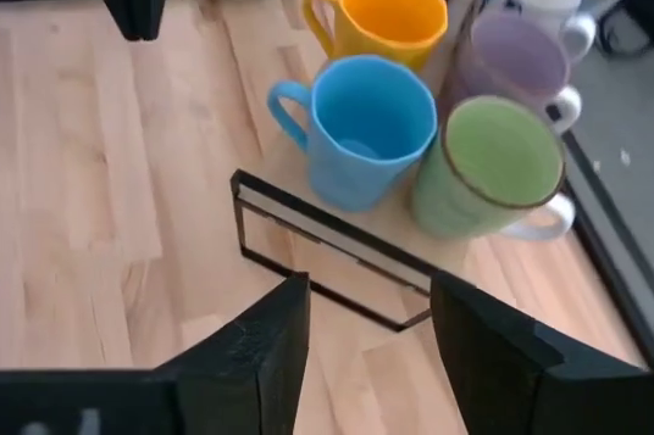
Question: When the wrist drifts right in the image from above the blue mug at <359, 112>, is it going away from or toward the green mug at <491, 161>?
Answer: toward

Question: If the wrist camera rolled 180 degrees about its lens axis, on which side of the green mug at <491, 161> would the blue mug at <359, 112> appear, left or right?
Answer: right

